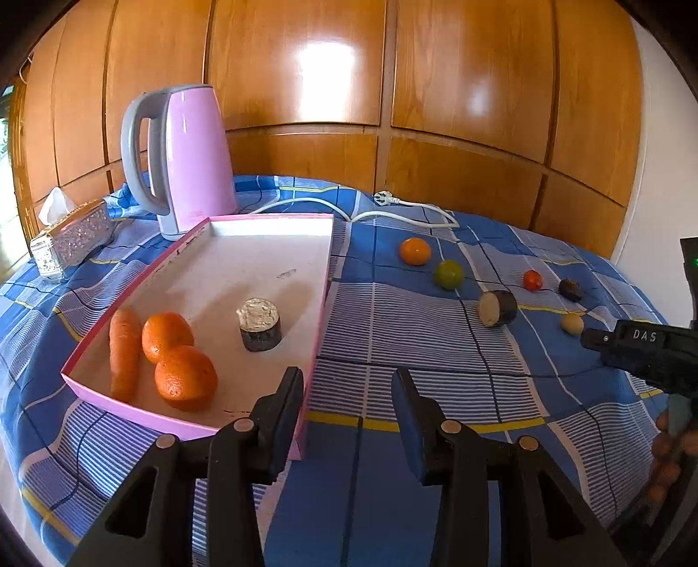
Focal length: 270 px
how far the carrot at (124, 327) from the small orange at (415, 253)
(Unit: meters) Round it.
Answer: 0.31 m
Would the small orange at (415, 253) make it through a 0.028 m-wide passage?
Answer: No
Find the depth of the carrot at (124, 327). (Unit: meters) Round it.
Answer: 0.15 m
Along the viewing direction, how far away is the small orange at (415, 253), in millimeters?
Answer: 307 mm
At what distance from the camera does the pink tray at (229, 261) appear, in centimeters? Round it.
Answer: 29 cm
